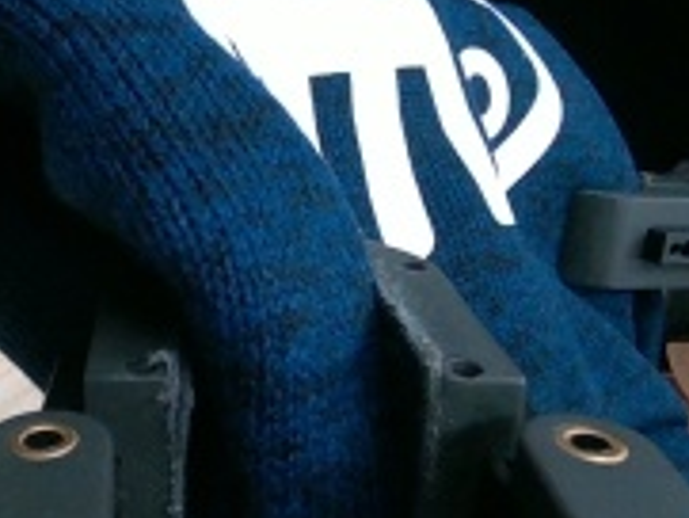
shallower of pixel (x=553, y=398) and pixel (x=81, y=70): pixel (x=81, y=70)
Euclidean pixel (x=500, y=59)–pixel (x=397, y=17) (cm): 4
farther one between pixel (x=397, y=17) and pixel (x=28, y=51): pixel (x=397, y=17)
